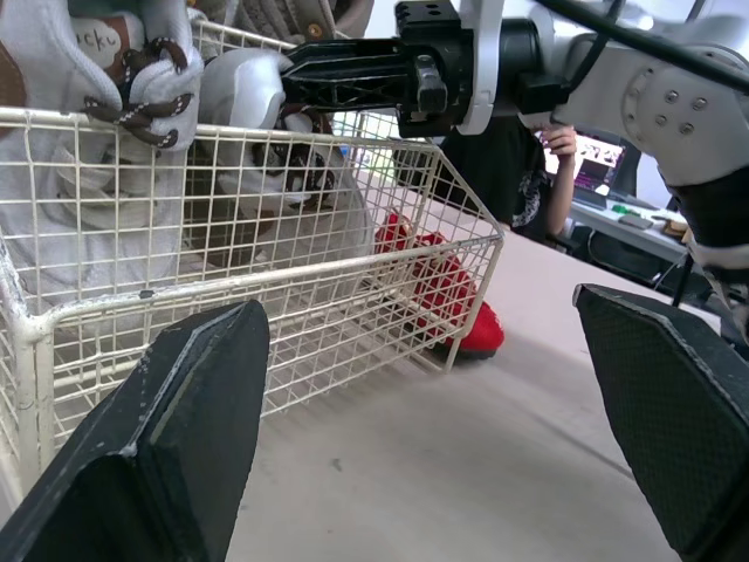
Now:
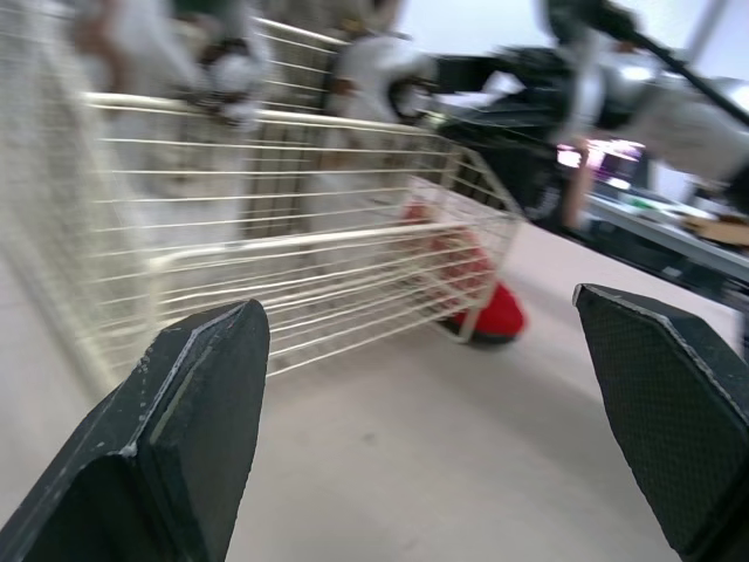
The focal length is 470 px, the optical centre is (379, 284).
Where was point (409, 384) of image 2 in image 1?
[379, 418]
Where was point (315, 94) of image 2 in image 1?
hidden
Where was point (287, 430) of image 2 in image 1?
hidden
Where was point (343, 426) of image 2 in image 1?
[302, 473]
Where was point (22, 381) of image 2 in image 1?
out of view
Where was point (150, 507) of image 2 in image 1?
on the gripper
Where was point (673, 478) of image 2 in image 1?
on the gripper
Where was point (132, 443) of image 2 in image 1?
on the gripper
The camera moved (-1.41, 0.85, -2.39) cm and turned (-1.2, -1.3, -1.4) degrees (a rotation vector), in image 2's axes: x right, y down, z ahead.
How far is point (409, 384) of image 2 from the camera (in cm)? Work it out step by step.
In image 1: (379, 418)
Lens distortion: small
With the camera's turn undone = (379, 418) rotated by (1.2, 1.3, 1.4) degrees = (386, 408)
Parallax in y = 408 − 384 = 24 px
Pixels from centre = 408 − 284 = 124 px
Depth = (focal length × move down − pixels from centre × move ahead) / parallax = (470 × 0.85 − 124 × (-2.39)) / 24 = (399.5 − (-296.36)) / 24 = 695.86 / 24 = 29.0 cm
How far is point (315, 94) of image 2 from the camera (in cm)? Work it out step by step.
In image 1: hidden, so can't triangulate
Estimated depth ≈ 30.9 cm
